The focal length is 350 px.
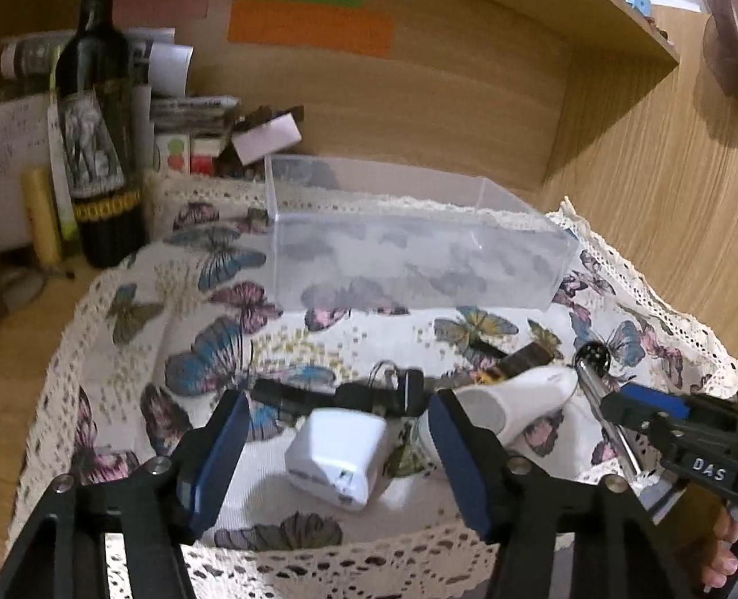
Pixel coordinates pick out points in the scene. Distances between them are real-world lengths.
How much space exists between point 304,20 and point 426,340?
1.301 feet

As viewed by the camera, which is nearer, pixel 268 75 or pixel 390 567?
pixel 390 567

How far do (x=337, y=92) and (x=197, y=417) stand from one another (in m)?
0.409

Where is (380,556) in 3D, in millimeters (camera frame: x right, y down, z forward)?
(7, 106, 117)

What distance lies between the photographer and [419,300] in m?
0.266

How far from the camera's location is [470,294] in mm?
276

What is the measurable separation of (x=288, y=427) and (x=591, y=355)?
0.231 m

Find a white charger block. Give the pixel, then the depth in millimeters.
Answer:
[336, 467], 119 millimeters

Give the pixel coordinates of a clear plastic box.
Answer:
(414, 246)

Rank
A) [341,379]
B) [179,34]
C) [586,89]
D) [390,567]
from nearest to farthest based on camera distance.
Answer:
[390,567]
[341,379]
[179,34]
[586,89]

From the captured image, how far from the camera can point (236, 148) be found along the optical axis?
334 millimetres

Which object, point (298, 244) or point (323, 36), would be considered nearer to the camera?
point (298, 244)

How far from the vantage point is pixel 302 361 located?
205mm

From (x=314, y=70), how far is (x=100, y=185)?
29.3 cm

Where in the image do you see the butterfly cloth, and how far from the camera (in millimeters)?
(202, 304), 226 millimeters

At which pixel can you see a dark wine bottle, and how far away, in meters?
(96,126), 0.182 meters

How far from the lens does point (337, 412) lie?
0.459 ft

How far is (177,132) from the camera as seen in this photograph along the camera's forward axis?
0.892ft

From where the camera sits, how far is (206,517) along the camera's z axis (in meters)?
0.060

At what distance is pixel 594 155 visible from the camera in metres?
0.430

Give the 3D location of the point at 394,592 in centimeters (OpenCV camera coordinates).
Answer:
(1.3, 11.7, 10.4)
